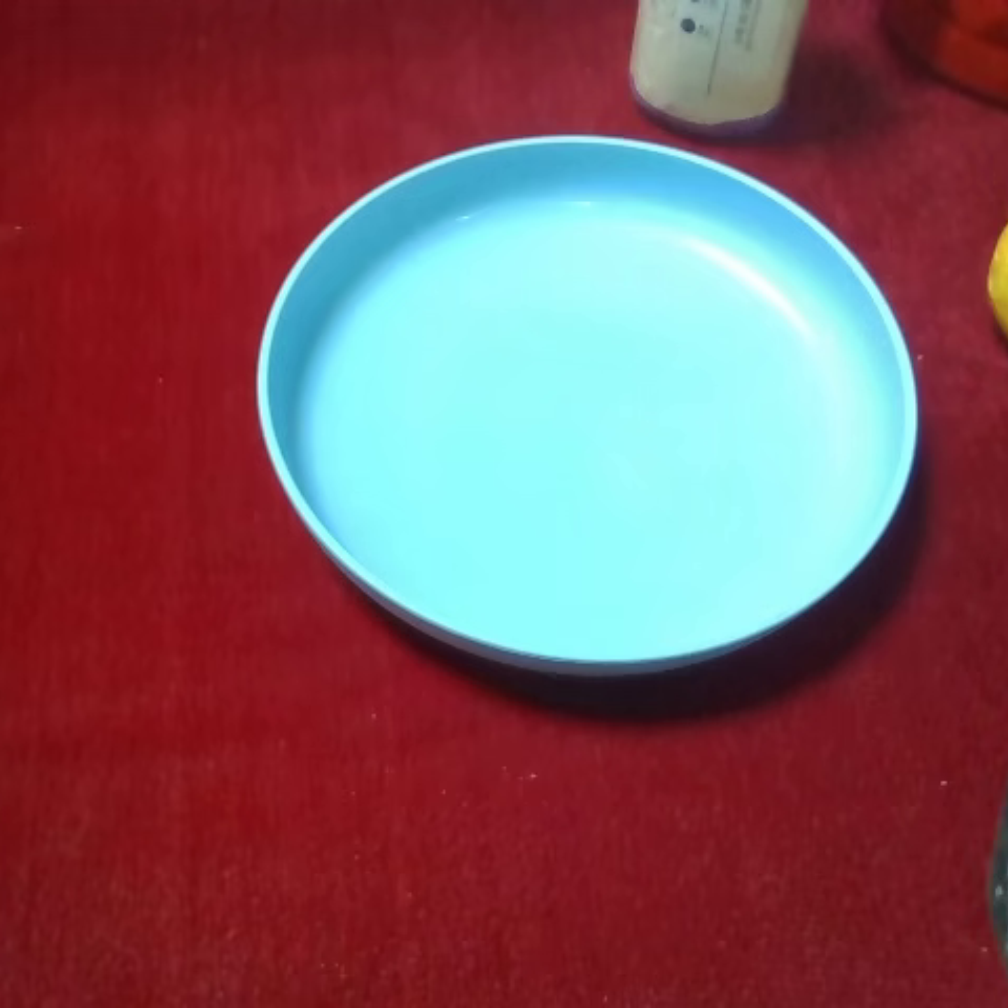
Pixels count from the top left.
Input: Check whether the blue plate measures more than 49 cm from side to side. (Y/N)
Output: N
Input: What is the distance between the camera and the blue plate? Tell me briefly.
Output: Estimated at 44.2 cm.
